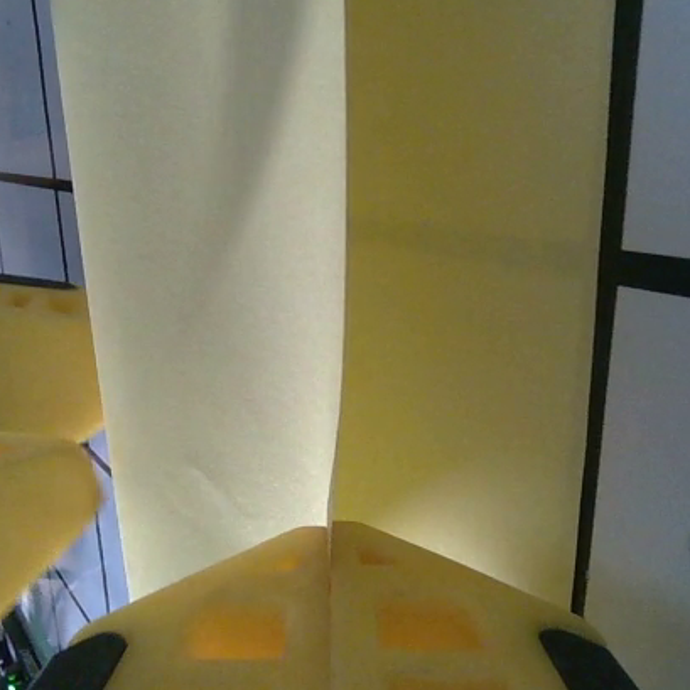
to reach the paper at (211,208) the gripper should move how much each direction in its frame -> left 0.8 inches, then up 1.4 inches, then forward 2.1 inches
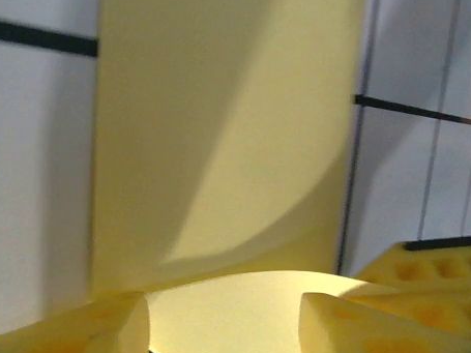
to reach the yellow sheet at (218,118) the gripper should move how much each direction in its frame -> left 0.0 inches, then up 1.3 inches, then forward 1.5 inches
